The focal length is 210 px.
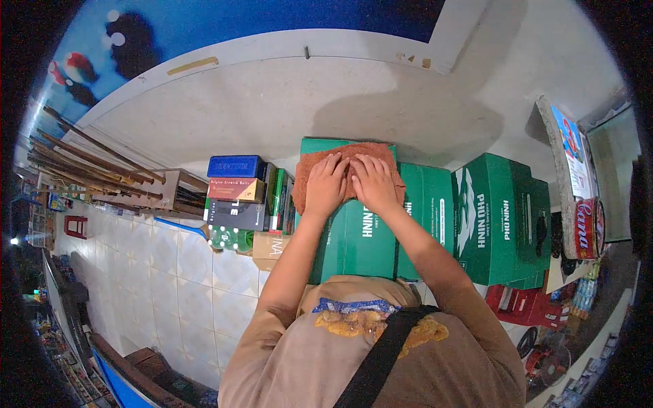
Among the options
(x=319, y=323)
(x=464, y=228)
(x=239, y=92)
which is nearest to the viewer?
(x=319, y=323)

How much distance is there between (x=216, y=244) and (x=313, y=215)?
0.916 metres

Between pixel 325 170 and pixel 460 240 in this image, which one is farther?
pixel 460 240

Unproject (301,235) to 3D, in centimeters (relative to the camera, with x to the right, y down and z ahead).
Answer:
(-6.0, 6.0, 43.6)

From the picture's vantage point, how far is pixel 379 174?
469 millimetres

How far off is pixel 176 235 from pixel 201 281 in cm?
46.8

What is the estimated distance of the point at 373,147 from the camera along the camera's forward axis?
50.7 cm

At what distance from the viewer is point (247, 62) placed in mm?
248

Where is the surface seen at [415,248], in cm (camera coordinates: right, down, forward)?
(17.0, 8.3, 38.6)

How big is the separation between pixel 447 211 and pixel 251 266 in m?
1.353

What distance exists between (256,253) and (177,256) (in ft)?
3.202

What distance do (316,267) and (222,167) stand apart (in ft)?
1.625

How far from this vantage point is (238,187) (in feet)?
2.129

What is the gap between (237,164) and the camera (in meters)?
0.678

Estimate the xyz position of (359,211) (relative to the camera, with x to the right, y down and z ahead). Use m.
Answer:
(0.072, 0.010, 0.504)

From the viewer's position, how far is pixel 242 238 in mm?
1112

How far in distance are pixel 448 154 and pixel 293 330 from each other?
0.588 meters

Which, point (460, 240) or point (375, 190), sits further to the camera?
point (460, 240)

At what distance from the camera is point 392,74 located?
26.7cm

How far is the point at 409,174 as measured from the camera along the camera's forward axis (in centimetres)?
63.7

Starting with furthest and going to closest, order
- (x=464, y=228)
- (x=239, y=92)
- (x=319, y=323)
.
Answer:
(x=464, y=228)
(x=239, y=92)
(x=319, y=323)

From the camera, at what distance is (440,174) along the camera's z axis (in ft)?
2.111

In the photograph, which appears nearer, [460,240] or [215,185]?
[460,240]
